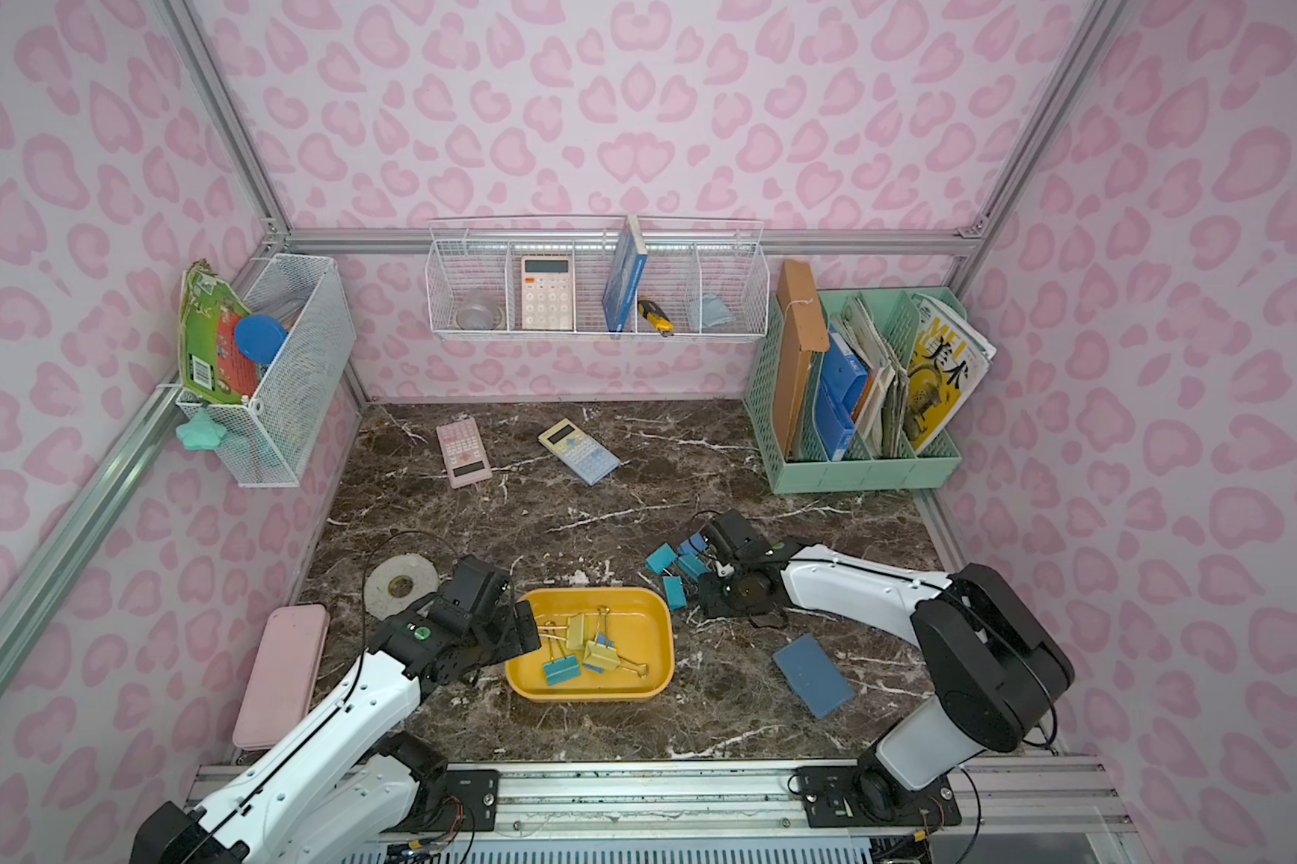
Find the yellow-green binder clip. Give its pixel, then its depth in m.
(575, 632), 0.884 m
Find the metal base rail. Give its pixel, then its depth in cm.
(1079, 805), 73.5 cm
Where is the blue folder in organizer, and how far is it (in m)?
(841, 379), 0.989 m
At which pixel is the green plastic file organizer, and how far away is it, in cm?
(847, 391), 97.7 cm
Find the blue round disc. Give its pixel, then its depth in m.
(258, 336), 0.773 m
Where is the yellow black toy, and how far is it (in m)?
(657, 318), 0.951 m
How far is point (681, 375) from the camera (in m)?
1.231
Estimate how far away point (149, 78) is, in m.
0.704
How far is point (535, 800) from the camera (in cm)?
76.3
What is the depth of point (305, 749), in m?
0.464
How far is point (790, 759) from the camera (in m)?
0.788
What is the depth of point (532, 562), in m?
0.987
